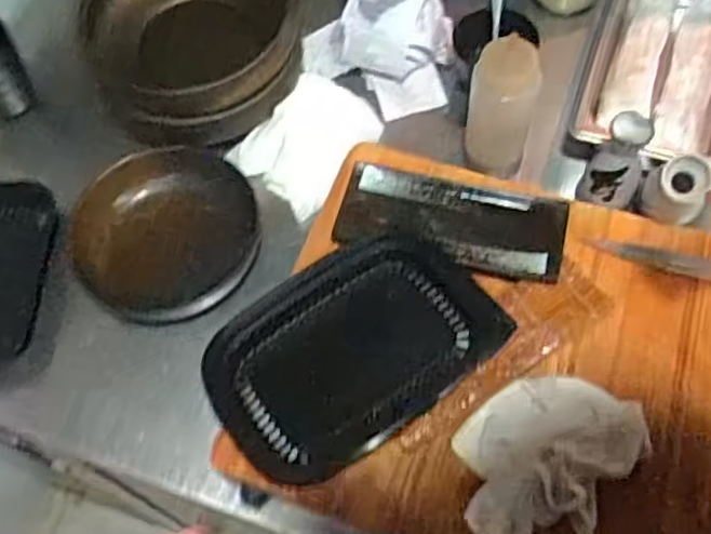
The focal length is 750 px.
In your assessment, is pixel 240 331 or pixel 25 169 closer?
pixel 240 331

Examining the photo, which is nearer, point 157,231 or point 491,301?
point 491,301

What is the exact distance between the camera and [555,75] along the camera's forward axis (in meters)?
0.92

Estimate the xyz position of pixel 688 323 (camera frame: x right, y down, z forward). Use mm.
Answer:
(311, 53, 702)

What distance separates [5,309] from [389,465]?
17.74 inches

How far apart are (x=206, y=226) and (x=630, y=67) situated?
52.1cm

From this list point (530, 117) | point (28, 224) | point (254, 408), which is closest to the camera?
point (254, 408)

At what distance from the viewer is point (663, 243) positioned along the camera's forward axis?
73.8cm

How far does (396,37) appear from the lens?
2.859ft

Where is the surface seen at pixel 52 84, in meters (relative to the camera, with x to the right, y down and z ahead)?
(-0.413, -0.248, 1.025)

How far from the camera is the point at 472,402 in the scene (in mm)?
661

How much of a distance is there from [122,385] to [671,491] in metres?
0.52

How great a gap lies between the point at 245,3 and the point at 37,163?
0.34 m

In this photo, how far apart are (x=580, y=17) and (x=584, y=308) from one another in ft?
1.37

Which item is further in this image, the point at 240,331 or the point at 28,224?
the point at 28,224

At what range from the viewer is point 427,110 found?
35.22 inches

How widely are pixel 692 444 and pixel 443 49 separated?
0.51 meters

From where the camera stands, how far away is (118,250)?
0.80 meters

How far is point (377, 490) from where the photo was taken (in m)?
0.65

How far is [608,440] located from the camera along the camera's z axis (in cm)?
62.0

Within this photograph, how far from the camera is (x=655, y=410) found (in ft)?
2.20

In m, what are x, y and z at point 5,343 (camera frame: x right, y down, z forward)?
(-0.370, 0.081, 0.797)

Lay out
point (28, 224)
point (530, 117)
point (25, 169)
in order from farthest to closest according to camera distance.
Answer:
point (25, 169) > point (28, 224) > point (530, 117)
